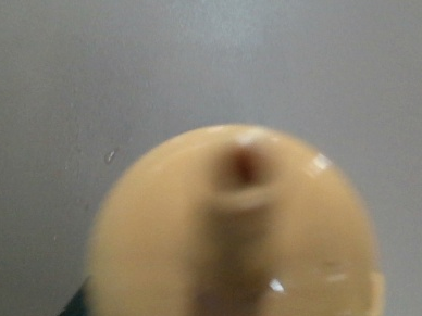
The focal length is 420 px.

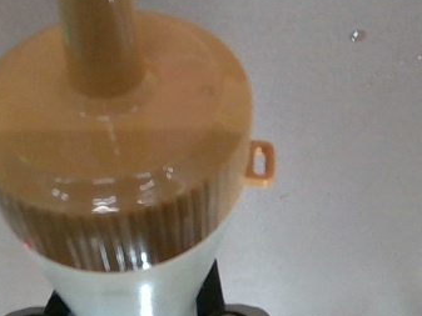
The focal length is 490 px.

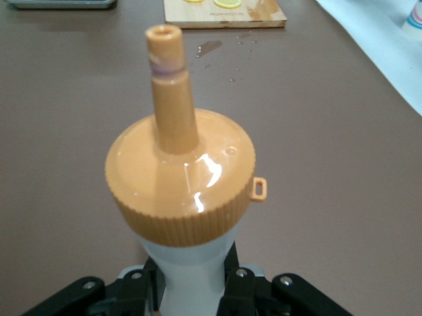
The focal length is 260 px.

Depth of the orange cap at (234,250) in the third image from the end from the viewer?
6.0 inches
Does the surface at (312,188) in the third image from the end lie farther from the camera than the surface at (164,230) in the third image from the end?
yes
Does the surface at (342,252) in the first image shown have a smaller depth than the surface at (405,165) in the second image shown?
yes
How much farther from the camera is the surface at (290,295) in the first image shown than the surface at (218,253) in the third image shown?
1.6 inches
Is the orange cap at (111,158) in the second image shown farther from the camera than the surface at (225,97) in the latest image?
no
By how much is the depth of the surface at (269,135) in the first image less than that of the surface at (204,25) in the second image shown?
2.6 inches
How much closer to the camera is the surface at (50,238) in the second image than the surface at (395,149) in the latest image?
10.0 inches
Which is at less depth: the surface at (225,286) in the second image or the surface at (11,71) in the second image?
the surface at (11,71) in the second image
